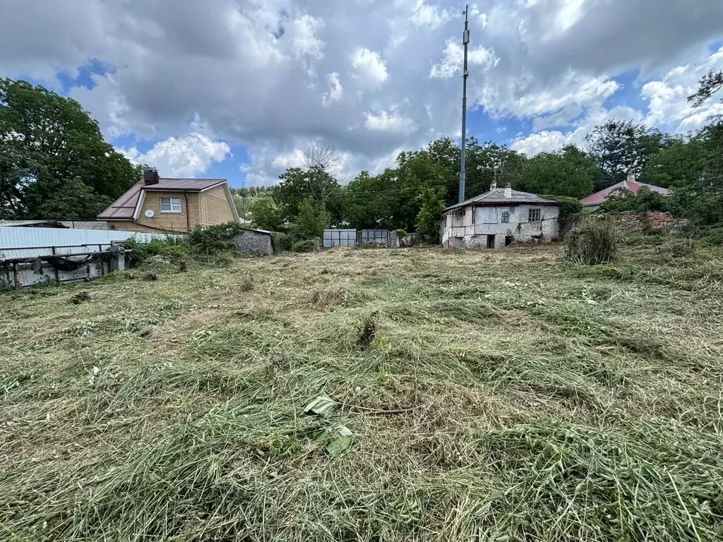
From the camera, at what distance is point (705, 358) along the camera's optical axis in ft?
9.68

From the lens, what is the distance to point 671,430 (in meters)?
2.00

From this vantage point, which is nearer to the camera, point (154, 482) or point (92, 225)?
point (154, 482)

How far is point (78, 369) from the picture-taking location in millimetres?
3154

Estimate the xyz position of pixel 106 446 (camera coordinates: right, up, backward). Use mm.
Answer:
(-1750, -1203, -2051)

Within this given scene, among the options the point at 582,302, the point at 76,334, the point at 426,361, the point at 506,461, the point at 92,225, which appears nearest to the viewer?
the point at 506,461

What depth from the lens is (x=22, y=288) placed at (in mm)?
7711

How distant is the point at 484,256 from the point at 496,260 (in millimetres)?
2426

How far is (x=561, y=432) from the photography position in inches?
75.4

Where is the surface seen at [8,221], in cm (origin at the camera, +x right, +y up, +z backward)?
(-2105, 296, -1781)

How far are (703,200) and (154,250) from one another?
24.4m

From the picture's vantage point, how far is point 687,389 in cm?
249

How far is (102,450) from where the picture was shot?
201 cm

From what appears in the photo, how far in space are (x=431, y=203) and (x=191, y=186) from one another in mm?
19209

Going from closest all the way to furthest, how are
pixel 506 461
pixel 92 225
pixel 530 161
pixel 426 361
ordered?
pixel 506 461 < pixel 426 361 < pixel 92 225 < pixel 530 161

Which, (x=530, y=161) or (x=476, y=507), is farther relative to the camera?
(x=530, y=161)

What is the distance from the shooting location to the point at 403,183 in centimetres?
2984

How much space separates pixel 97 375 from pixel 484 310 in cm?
483

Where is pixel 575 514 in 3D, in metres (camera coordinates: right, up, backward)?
(1.02, -1.17, -1.43)

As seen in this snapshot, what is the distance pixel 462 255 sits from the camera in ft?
50.8

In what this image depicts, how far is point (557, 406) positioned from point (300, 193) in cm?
3097

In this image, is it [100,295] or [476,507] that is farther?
[100,295]

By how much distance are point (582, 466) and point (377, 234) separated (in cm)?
2735
